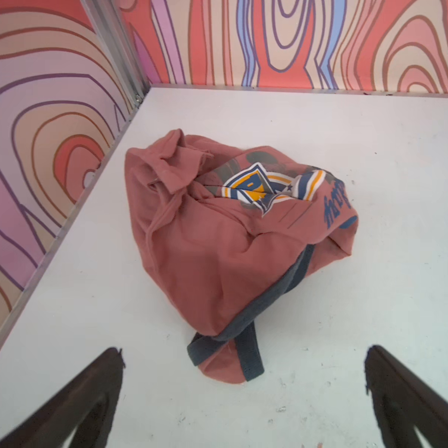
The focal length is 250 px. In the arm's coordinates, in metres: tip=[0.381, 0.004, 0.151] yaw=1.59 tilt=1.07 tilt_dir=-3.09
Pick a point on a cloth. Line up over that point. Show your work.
Cloth: pixel (242, 220)
Going straight down, the gripper lands at: (250, 389)
Error right in the picture ≈ -0.002 m
Error up in the picture ≈ 0.117 m
Picture right, in the arm's axes = (cos(yaw), sin(yaw)) = (cos(1.59), sin(1.59)) = (-0.019, 1.000)
Picture up, in the arm's axes = (-sin(yaw), cos(yaw)) = (-1.000, -0.019)
Move = error right × picture right + error up × picture up = -0.002 × (-0.019, 1.000) + 0.117 × (-1.000, -0.019) = (-0.117, -0.004) m
New position = tip + move = (0.381, 0.004) + (-0.117, -0.004) = (0.264, 0.000) m
Length of the move = √((-0.117)² + (-0.004)²) = 0.117 m
Lined up before moving (within 0.02 m)? 0.117 ≥ 0.02, so no
